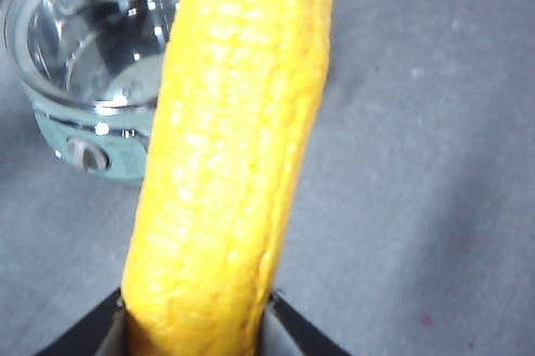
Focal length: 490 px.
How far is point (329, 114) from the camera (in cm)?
51.8
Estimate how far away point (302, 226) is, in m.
0.46
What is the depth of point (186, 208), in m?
0.11
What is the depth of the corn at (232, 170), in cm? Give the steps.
Actual span ≈ 3.4 cm
Edges: (149, 155), (295, 183)
Span in pixels = √((295 - 149)² + (183 - 155)²) = 149 px
Depth = focal length · actual span / span in pixels = 490 · 3.4 / 149 = 11.2 cm
